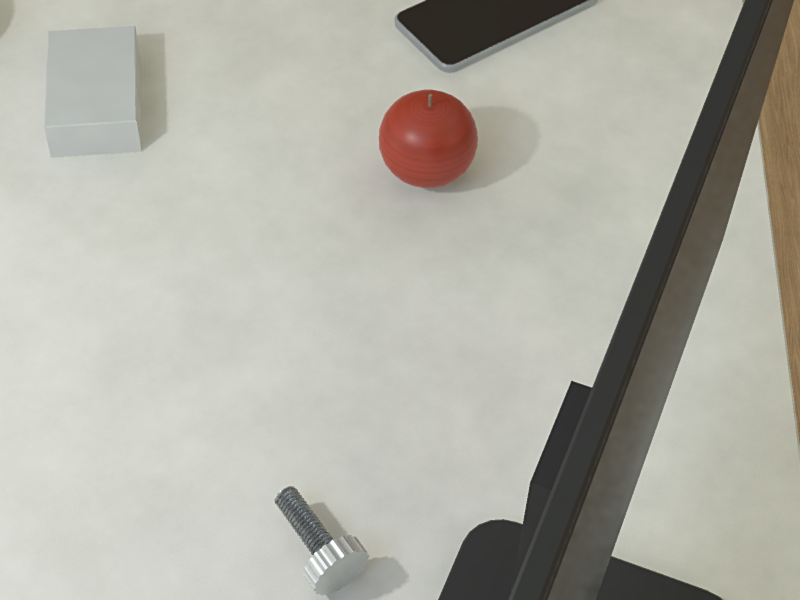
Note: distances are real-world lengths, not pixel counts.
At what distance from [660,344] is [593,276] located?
502 mm

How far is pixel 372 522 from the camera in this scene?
2.995 feet

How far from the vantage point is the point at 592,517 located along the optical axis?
46.6 cm

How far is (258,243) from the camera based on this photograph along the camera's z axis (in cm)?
105.0

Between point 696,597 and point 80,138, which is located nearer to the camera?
point 696,597

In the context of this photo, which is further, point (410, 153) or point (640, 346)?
point (410, 153)

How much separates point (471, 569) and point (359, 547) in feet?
0.230

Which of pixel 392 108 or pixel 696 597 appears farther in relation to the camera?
pixel 392 108

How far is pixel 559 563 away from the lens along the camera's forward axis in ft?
1.275

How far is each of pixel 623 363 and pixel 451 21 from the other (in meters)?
0.806

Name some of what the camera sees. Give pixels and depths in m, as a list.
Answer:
- bolt [325,550]: 0.858 m

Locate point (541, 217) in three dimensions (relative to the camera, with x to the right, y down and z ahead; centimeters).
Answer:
(10.2, -5.9, 107.1)

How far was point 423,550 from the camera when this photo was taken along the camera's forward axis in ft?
2.959

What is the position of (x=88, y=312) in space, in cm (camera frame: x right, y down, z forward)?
(-21.0, 0.8, 100.8)

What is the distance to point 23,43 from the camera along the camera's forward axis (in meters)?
1.172

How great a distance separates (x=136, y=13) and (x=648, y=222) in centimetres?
44.5

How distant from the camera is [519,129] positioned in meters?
1.126

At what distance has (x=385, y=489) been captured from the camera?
928 millimetres
